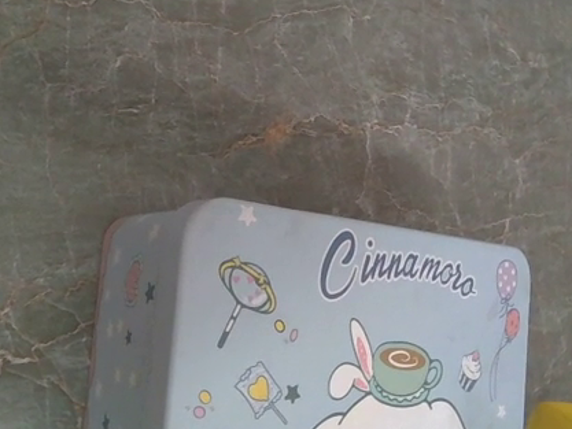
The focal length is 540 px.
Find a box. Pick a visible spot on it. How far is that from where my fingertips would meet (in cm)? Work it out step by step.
Where the fingertips would meet: at (255, 427), depth ≈ 9.4 cm
Box: at (324, 391), depth ≈ 17.2 cm
Forward = object depth − fingertip depth = 17.2 − 9.4 = 7.8 cm
Right of the fingertips ≈ 2.3 cm
Down from the fingertips ≈ 1.8 cm
Total distance = √(forward² + right² + down²) = √(7.8² + 2.3² + 1.8²) = 8.3 cm
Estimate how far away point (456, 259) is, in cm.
21.0
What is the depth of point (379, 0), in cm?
30.0
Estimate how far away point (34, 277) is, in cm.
19.6
